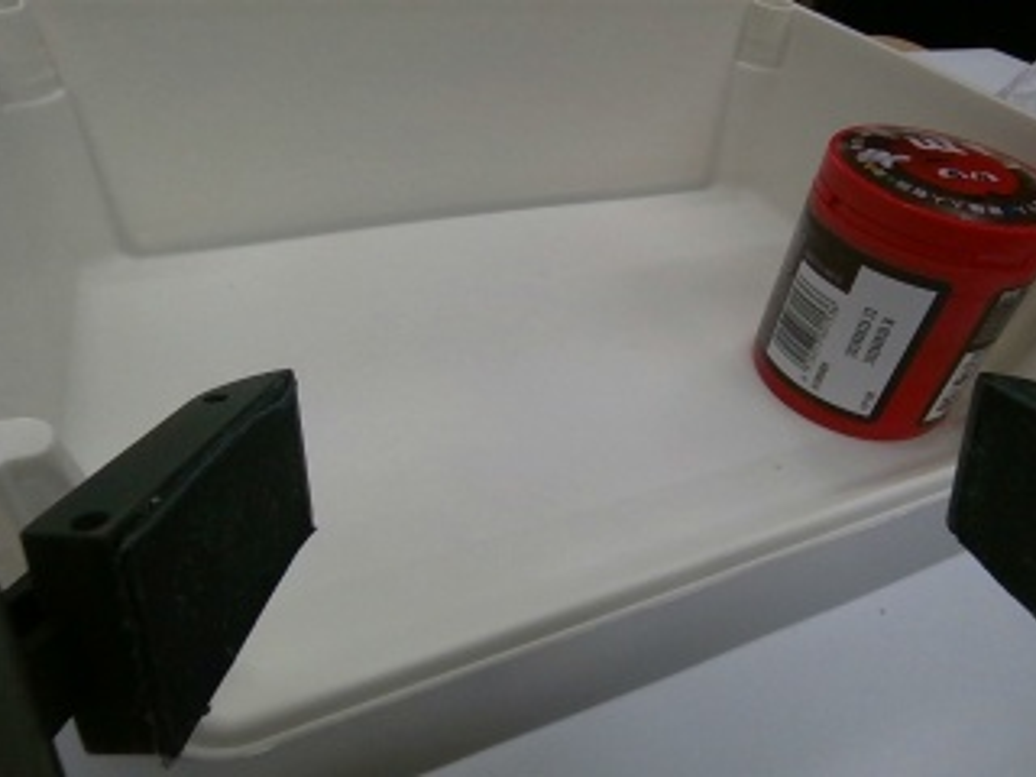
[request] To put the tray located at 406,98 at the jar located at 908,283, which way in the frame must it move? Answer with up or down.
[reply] down
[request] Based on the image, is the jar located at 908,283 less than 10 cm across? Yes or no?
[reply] yes
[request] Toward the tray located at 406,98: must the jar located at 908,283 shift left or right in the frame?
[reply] left
